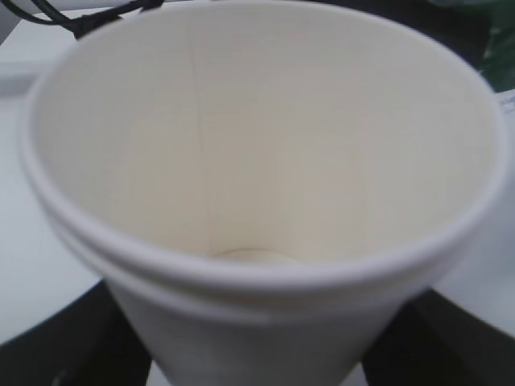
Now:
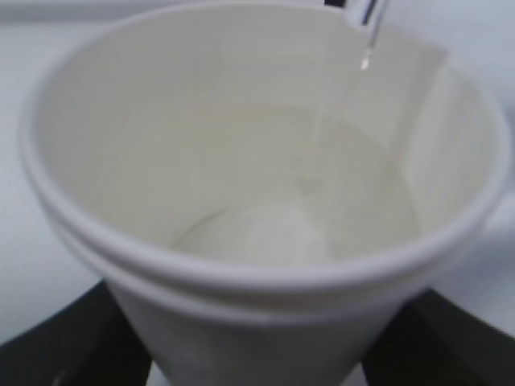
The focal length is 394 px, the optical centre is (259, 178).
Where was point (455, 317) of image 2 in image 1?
on the gripper
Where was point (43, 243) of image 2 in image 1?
[61, 304]
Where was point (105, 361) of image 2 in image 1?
on the gripper
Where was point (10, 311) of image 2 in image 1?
hidden
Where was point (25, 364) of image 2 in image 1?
on the gripper
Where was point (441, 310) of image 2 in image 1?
on the gripper
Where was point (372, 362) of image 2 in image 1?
on the gripper
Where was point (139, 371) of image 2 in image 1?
on the gripper
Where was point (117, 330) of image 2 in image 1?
on the gripper
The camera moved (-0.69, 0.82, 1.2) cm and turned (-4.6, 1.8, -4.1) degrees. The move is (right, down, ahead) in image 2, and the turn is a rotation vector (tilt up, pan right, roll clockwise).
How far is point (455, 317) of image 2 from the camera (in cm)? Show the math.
Same point in image 1: it moves with the camera, so can't triangulate
Estimated depth ≈ 7.7 cm
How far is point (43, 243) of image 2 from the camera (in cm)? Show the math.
Same point in image 1: (61, 304)
Lens distortion: small
With the camera's turn undone = (61, 304) rotated by (4.6, -1.8, 4.1) degrees = (42, 257)
Disparity in y = 257 − 243 = 14 px
Pixels from centre = 257 − 178 = 79 px
Depth = (focal length × move down − pixels from centre × move ahead) ÷ disparity = (394 × 0.82 − 79 × 1.2) ÷ 14 = (323.08 − 94.8) ÷ 14 = 228.28 ÷ 14 = 16.3 cm
